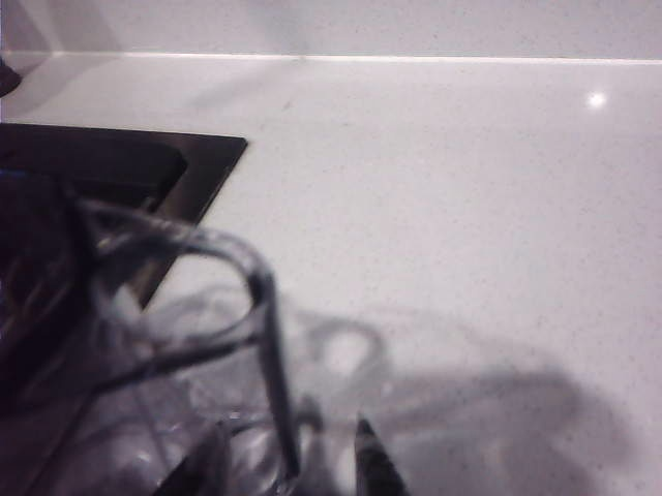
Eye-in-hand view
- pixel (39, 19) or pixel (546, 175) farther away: pixel (39, 19)
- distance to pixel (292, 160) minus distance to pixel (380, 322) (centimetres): 8.1
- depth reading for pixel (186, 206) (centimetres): 23.7
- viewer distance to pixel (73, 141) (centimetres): 28.6
